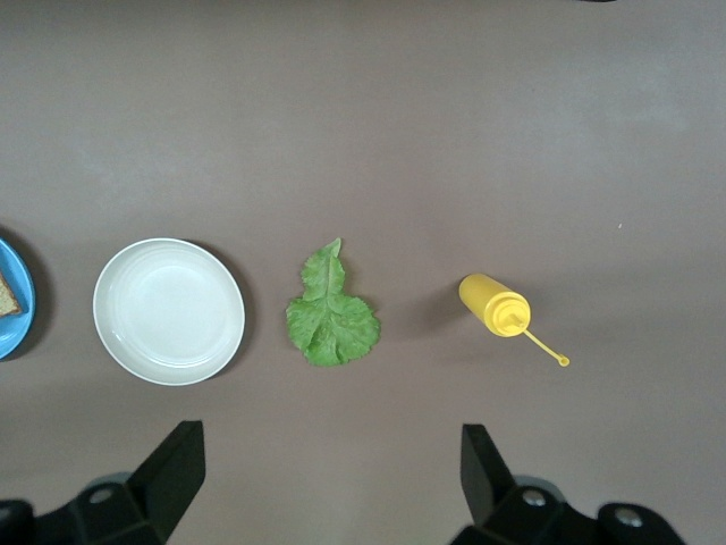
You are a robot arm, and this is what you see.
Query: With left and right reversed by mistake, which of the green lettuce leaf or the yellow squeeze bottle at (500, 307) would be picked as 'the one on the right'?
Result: The green lettuce leaf
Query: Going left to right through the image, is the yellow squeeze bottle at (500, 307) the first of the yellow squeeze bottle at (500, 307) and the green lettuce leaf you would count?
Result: No
